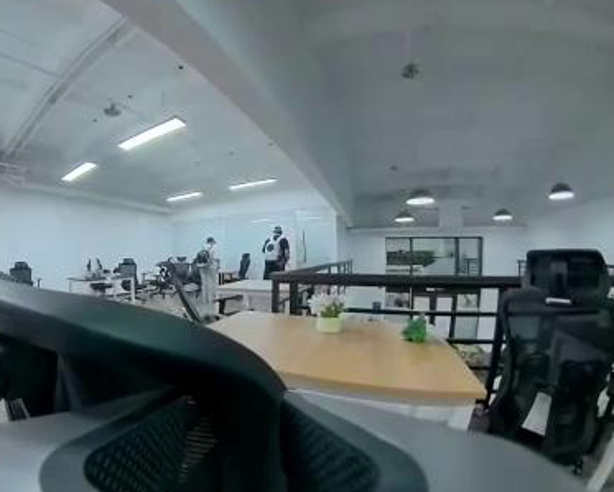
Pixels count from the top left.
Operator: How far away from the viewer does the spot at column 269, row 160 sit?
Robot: 5.72 m.
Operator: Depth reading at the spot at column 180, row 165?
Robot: 5.28 m.
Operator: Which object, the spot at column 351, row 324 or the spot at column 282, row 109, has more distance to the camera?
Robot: The spot at column 282, row 109.
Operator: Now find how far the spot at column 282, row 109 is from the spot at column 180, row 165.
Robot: 4.57 m.
